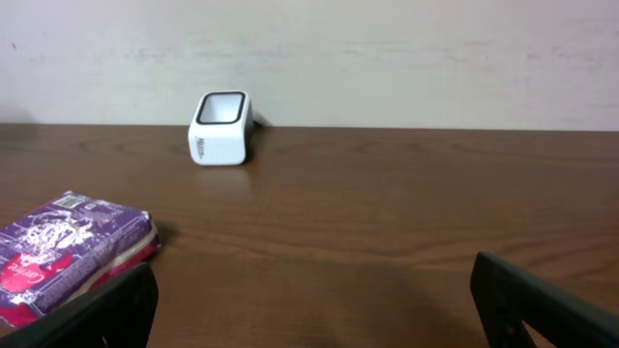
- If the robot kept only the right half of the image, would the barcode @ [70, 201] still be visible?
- no
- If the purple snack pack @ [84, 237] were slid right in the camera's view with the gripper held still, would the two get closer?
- yes
